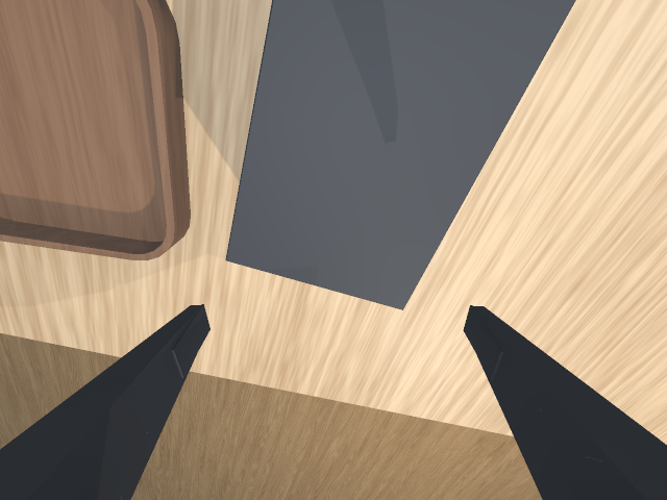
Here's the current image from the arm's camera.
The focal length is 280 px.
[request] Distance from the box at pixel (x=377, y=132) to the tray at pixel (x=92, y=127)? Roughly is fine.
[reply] It's about 8 inches.
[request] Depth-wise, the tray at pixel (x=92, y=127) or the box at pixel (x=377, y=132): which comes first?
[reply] The box is closer.
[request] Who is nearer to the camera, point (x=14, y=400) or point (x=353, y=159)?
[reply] That's point (x=353, y=159).
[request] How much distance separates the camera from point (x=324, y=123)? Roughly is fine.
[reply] Roughly 5 inches from the viewpoint.
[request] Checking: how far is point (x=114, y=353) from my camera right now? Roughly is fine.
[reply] 12 inches, roughly.
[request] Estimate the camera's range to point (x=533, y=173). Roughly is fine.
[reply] The depth is 9 inches.
